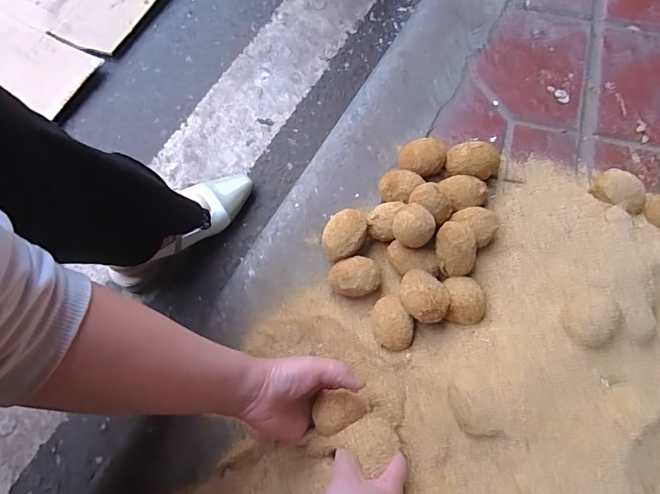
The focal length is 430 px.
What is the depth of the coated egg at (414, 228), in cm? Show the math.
Opposite edges: (414, 203), (414, 248)
Actual size: about 5.2 cm
Size in the image = 248 - 203 = 45 px
Depth = focal length * actual size / size in the image = 430 * 5.2 / 45 = 49.7 cm
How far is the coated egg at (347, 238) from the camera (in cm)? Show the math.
Opposite edges: (344, 209), (344, 259)
Actual size: about 6.2 cm
Size in the image = 259 - 209 = 50 px
Depth = focal length * actual size / size in the image = 430 * 6.2 / 50 = 53.3 cm
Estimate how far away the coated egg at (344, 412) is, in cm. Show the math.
Opposite edges: (311, 411), (368, 411)
Actual size: about 5.8 cm
Size in the image = 368 - 311 = 57 px
Depth = focal length * actual size / size in the image = 430 * 5.8 / 57 = 43.8 cm
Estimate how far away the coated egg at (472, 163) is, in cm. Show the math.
Opposite edges: (446, 160), (500, 160)
Actual size: about 7.2 cm
Size in the image = 500 - 446 = 54 px
Depth = focal length * actual size / size in the image = 430 * 7.2 / 54 = 57.3 cm
